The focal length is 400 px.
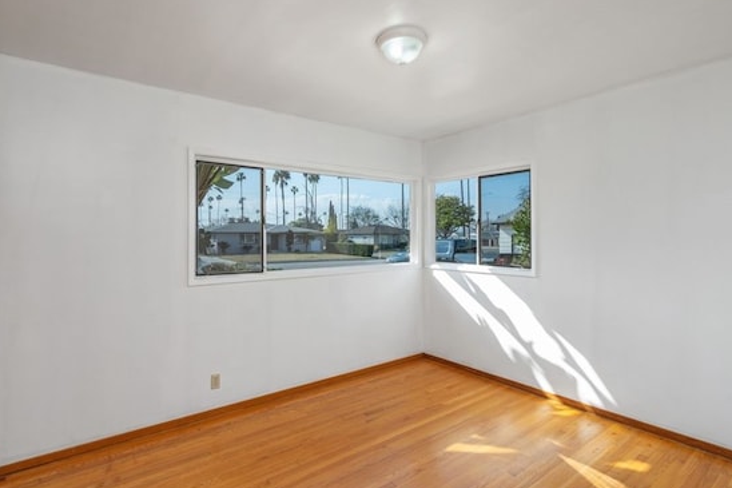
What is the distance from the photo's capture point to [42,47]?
7.49ft

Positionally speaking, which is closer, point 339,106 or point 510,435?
point 510,435

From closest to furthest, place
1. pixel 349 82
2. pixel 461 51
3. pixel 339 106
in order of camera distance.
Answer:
pixel 461 51
pixel 349 82
pixel 339 106

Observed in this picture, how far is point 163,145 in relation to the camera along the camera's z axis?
2.93 m

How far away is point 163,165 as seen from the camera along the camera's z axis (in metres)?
2.94

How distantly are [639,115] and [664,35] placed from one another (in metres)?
0.79

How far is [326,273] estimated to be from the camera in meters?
3.89

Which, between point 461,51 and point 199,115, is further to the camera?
point 199,115

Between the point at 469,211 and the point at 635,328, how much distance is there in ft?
6.09

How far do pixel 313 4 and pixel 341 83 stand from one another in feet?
3.25

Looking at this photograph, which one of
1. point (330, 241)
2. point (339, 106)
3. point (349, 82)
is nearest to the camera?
point (349, 82)

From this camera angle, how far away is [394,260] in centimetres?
462

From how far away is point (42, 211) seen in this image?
8.14 feet

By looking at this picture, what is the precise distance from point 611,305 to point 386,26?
8.58 ft

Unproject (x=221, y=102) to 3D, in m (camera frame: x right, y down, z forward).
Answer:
(-1.18, -1.15, 3.20)

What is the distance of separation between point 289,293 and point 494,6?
2.67m

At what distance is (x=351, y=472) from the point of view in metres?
2.44

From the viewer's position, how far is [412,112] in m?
3.60

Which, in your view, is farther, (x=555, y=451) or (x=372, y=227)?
(x=372, y=227)

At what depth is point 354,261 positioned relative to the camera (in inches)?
167

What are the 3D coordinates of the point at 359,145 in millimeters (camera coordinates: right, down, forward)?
(-67, -1034, 4157)

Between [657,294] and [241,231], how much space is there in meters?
3.22

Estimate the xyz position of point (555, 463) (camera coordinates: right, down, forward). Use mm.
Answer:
(1168, 1355, 2533)
